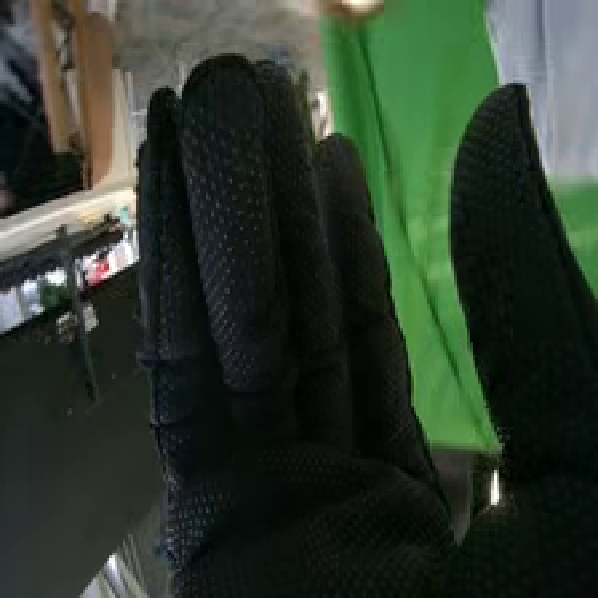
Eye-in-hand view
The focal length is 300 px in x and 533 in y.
> Depth order question: does the spot at pixel column 452, row 38 come after the spot at pixel column 396, row 220 going away from the camera?
no
> What's the 3D distance the spot at pixel column 137, row 73 to the spot at pixel column 396, row 220? Use metres. Roughly is fine.
about 1.8 metres
> Give the depth of the spot at pixel column 137, row 73 relative to the camera. Use metres. Roughly is fine.
about 2.0 metres
> Checking: how far is the spot at pixel column 185, row 36 from my camera right now? Use metres. Roughly is fine.
about 1.9 metres
> How far off is the spot at pixel column 404, row 84 from whoever took this picture? Use metres. Roughly is fine.
about 1.3 metres
